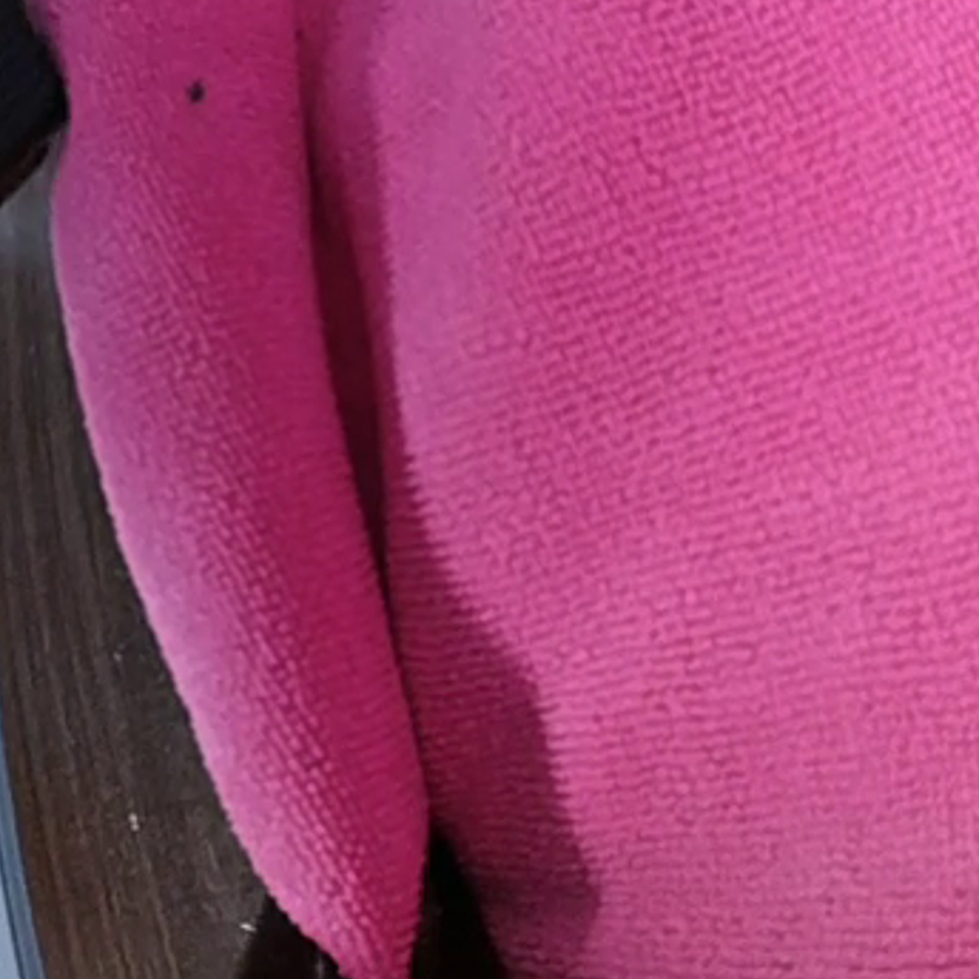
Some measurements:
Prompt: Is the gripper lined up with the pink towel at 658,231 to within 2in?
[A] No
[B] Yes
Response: A

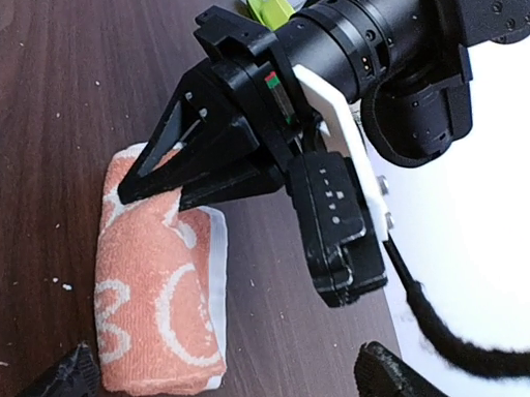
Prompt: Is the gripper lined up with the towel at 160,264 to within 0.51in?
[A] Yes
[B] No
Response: B

